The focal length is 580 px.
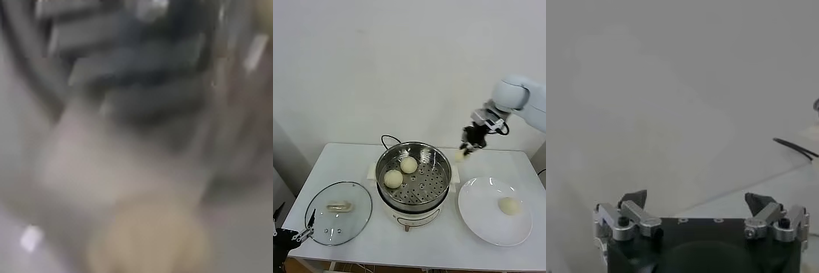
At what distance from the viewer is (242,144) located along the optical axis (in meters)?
0.370

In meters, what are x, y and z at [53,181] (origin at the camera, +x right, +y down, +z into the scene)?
(-0.044, 0.024, 0.300)

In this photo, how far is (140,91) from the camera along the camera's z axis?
1.187 feet

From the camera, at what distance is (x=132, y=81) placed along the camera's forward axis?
0.361 m

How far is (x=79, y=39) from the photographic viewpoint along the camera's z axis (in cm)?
35.7

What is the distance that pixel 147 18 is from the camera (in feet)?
1.214

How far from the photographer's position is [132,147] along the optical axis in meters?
0.305

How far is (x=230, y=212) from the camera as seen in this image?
530 millimetres

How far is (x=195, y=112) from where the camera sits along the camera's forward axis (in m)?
0.368

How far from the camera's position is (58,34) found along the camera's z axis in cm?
35.4
